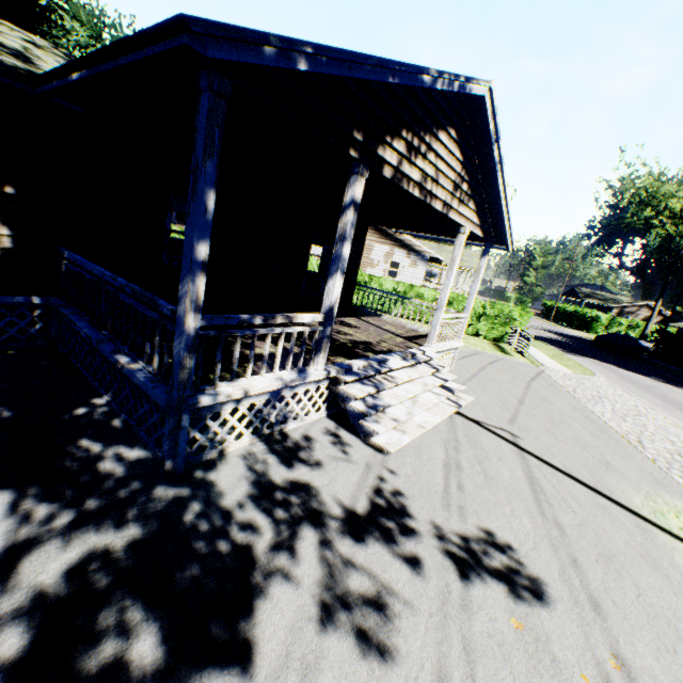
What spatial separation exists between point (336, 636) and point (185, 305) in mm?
3489

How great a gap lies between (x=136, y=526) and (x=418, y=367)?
6748mm

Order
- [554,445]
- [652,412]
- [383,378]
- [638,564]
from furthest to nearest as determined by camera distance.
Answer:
[652,412] > [554,445] > [383,378] > [638,564]

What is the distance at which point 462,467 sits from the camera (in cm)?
604

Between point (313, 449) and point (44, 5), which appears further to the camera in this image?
point (44, 5)

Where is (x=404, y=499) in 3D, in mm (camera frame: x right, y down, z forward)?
(905, 2259, 4867)

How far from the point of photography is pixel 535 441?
784 centimetres

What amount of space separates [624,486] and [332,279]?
6.98 m

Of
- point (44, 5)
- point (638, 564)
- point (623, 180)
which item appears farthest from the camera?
point (623, 180)

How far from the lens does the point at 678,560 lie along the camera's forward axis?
4.88 meters

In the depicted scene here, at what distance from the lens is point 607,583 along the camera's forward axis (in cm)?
419

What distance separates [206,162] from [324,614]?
14.6 feet

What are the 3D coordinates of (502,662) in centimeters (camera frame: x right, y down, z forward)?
(143, 285, 303)

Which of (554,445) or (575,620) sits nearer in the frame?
(575,620)

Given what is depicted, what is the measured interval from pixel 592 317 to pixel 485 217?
4436 centimetres

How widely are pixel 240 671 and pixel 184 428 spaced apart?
2492 millimetres

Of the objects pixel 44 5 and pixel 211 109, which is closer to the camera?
pixel 211 109

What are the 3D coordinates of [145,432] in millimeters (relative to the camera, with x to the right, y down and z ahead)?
(-2771, 1291, 4832)

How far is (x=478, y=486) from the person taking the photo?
221 inches

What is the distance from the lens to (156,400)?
453 cm

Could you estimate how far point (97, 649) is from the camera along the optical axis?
8.22 feet

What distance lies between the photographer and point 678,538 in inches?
213

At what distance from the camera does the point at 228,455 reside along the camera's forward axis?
4.98 m
